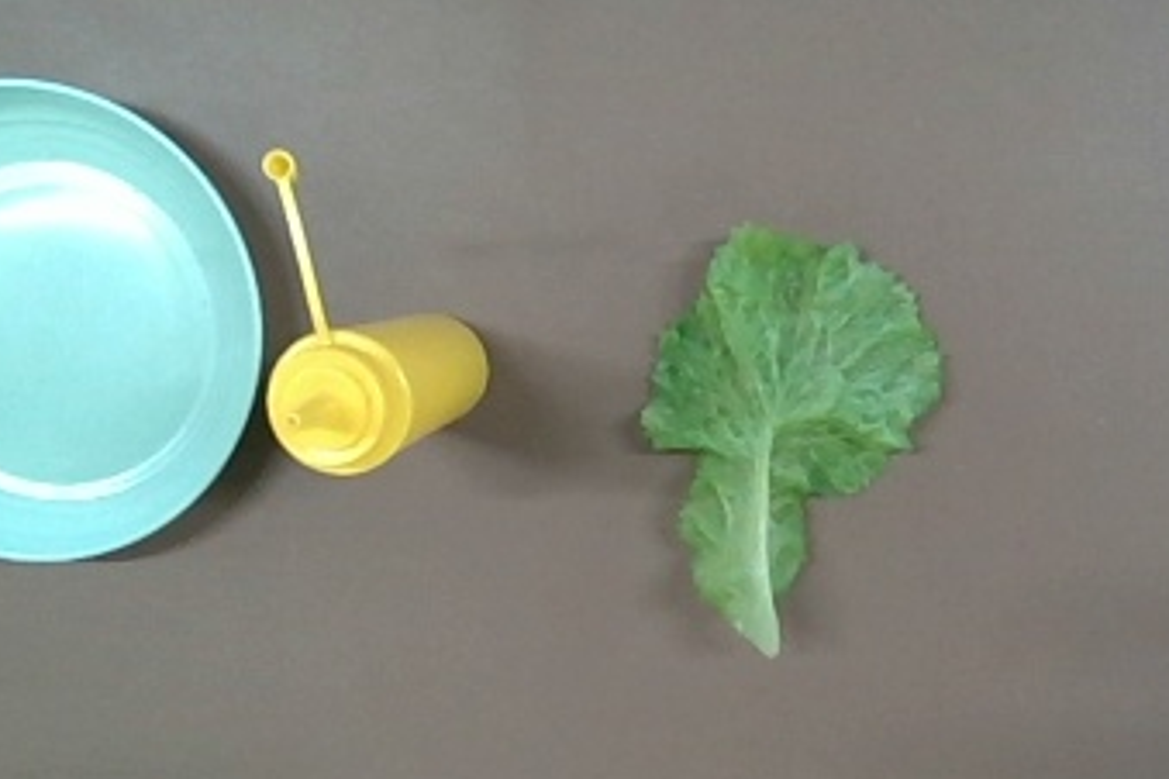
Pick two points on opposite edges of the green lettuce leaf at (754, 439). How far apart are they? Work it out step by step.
Physical size ≈ 13.9 cm
Opposite edges: (687, 543), (870, 263)
Size in the image = sqrt((870 - 687)^2 + (543 - 263)^2) = 334 px
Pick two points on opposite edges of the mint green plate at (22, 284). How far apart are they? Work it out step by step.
Physical size ≈ 19.9 cm
Opposite edges: (24, 81), (24, 560)
Size in the image = 560 - 81 = 479 px
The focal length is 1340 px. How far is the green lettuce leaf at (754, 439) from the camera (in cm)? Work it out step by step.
Distance from the camera = focal length * physical size / size in the image = 1340 * 13.9 / 334 = 55.8 cm
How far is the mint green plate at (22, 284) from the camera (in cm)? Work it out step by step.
Distance from the camera = focal length * physical size / size in the image = 1340 * 19.9 / 479 = 55.7 cm
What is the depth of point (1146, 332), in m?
0.56
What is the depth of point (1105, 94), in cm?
55.0
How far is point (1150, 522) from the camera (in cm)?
57.6
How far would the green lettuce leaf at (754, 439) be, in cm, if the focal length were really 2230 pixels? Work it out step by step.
Distance from the camera = focal length * physical size / size in the image = 2230 * 13.9 / 334 = 92.8 cm
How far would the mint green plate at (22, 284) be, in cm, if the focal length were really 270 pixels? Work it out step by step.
Distance from the camera = focal length * physical size / size in the image = 270 * 19.9 / 479 = 11.2 cm
